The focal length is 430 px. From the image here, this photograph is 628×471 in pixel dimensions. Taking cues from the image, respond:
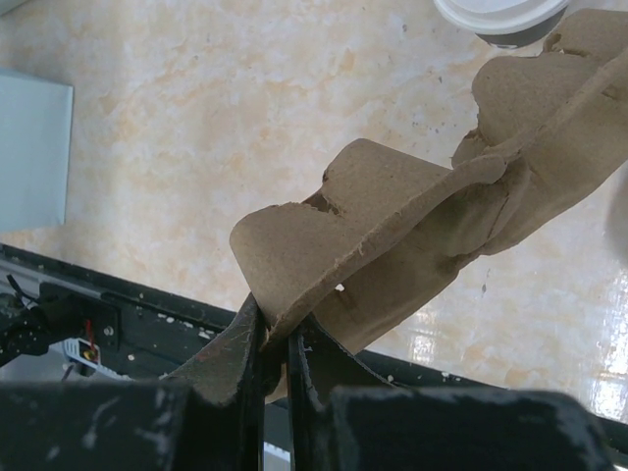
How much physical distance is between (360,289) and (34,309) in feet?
1.916

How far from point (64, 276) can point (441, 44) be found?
63.7cm

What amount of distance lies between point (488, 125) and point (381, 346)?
1.017 feet

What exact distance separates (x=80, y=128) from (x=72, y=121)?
0.023 m

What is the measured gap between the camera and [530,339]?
0.361 m

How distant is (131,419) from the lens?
3.0 centimetres

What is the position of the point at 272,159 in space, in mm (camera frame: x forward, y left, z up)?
(454, 45, 81)

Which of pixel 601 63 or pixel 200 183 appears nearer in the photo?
pixel 601 63

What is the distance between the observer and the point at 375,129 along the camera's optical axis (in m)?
0.398

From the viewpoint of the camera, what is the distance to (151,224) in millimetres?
552

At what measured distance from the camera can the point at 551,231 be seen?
0.344 metres

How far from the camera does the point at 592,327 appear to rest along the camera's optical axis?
0.340 meters

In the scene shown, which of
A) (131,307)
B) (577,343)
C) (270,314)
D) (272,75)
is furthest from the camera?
(131,307)

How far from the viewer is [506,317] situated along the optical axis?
0.368 meters

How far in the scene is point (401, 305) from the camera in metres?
0.159

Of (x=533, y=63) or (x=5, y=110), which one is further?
(x=5, y=110)

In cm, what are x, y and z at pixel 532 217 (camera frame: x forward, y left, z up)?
(16.8, -8.4, 0.7)
